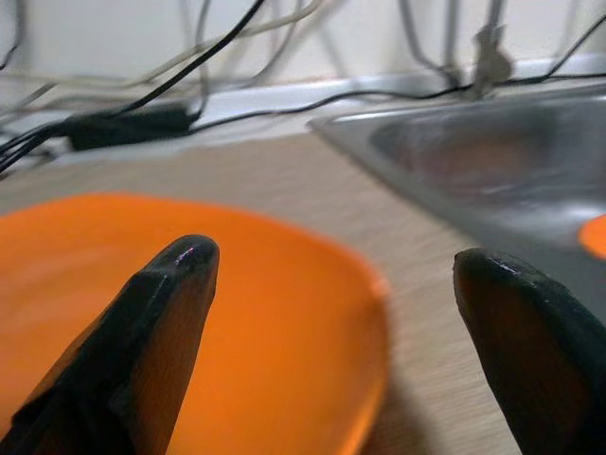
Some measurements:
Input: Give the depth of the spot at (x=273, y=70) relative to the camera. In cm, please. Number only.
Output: 50.1
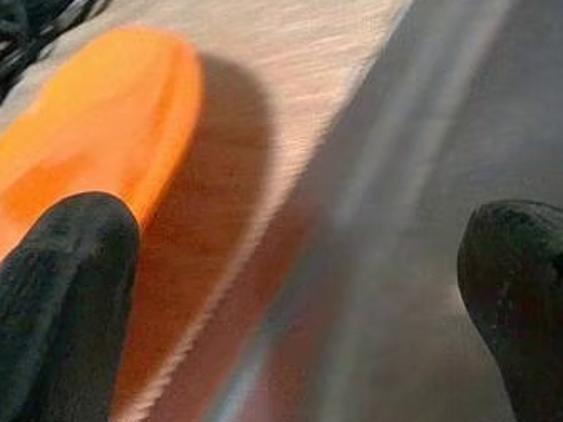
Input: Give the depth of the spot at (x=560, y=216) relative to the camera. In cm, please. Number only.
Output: 9.0
